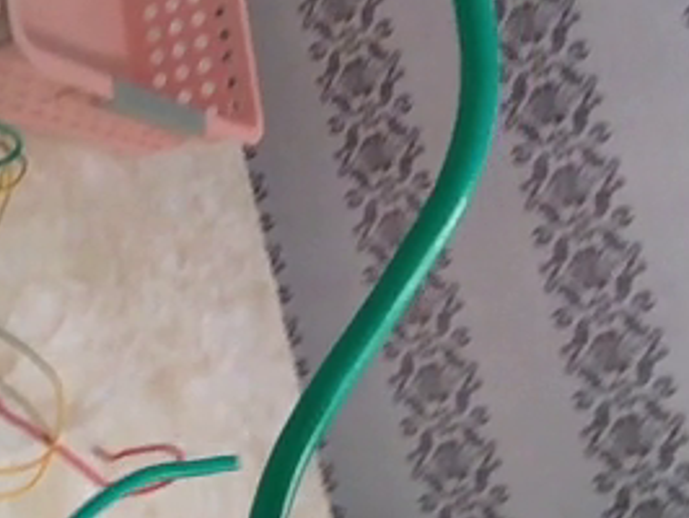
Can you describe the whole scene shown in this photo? A thick green cord or tube curves across the view in front of a grey surface with bands of dark ornamental pattern. To the left is a mottled cream surface with thinner green, red and yellow strands, and a pink plastic basket with holes is at the top left.
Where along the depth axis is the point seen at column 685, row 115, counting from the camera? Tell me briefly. About 0.700m from the camera.
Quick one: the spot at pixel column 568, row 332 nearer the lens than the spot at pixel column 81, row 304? No.
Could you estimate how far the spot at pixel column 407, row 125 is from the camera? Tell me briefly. Maybe 0.773m.
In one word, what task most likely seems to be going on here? Tidying
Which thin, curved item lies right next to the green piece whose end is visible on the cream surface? A thin red strand lies next to the green piece.
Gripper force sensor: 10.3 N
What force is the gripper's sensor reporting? 10.3 N
